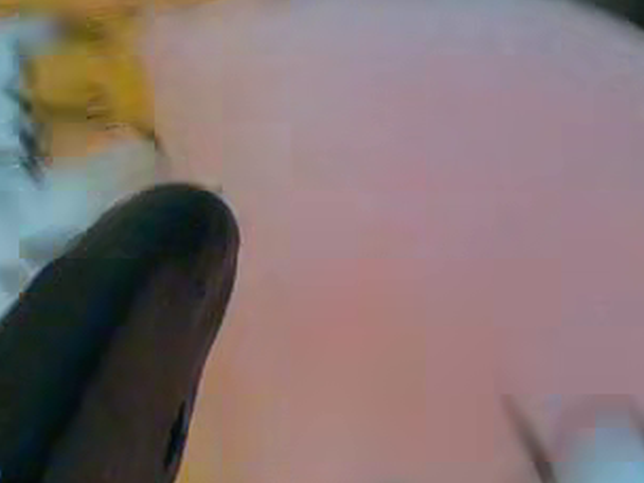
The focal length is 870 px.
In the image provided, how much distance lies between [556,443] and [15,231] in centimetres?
28.0

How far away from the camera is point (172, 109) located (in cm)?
35.2

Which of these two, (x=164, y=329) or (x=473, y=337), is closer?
(x=164, y=329)

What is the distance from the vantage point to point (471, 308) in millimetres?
211

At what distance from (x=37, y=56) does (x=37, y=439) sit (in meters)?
0.508

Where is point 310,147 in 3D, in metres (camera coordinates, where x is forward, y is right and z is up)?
(0.274, -0.003, 0.030)

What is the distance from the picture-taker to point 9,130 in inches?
18.21

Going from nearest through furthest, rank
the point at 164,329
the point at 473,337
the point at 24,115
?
the point at 164,329, the point at 473,337, the point at 24,115

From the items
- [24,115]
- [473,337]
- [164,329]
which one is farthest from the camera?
[24,115]

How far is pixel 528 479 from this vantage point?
0.574 ft

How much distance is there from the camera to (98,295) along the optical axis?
78mm

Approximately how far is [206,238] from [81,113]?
40.6cm

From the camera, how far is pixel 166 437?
0.089m

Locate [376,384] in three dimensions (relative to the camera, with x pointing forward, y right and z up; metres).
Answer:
(0.200, 0.013, -0.032)

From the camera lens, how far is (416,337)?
20.7 cm

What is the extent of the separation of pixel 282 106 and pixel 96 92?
0.771 ft

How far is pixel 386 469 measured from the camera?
0.606ft

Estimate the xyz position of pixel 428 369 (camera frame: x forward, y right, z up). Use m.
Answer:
(0.199, 0.025, -0.029)

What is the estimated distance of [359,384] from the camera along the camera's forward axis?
0.662ft

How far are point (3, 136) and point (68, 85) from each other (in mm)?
60
